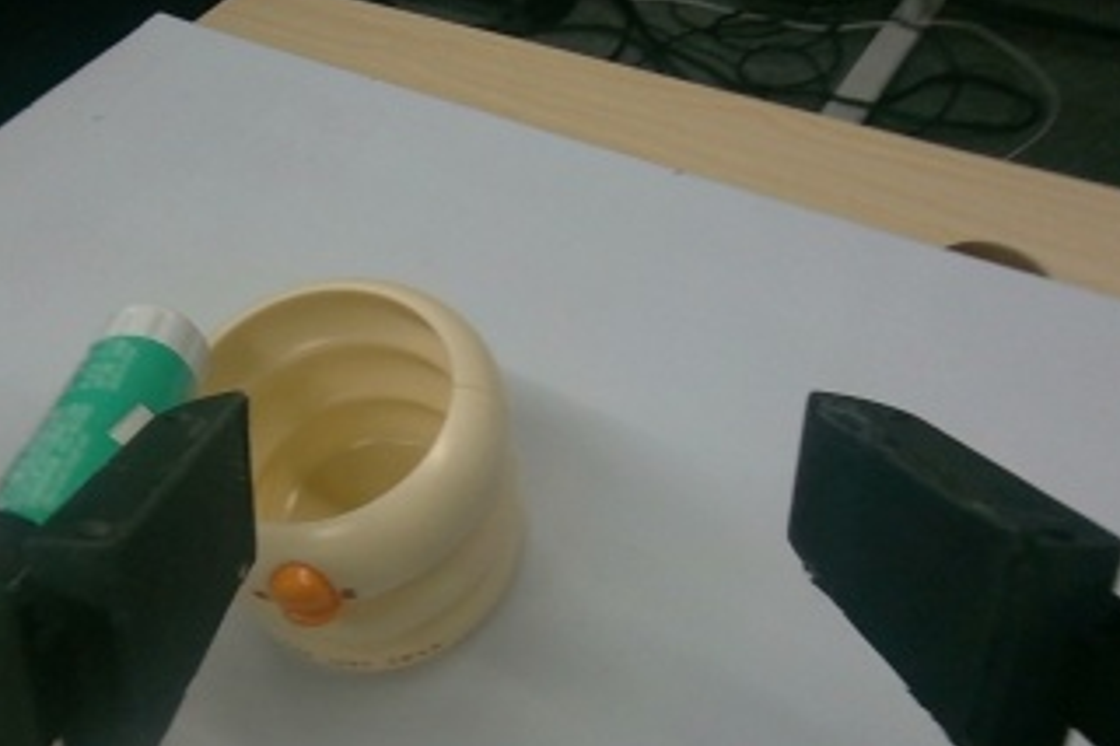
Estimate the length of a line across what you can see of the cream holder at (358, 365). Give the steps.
Actual size ≈ 12.2 cm
Opposite edges: (333, 285), (408, 663)
Size in pixels = √((408 - 333)² + (663 - 285)²) = 385 px
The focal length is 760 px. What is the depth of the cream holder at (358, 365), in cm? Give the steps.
Depth = focal length · actual size / size in pixels = 760 · 12.2 / 385 = 24.1 cm
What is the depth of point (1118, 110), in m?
1.279
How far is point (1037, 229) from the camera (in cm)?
35.7
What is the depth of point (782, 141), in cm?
41.3
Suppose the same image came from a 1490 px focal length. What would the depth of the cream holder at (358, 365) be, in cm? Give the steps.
Depth = focal length · actual size / size in pixels = 1490 · 12.2 / 385 = 47.2 cm
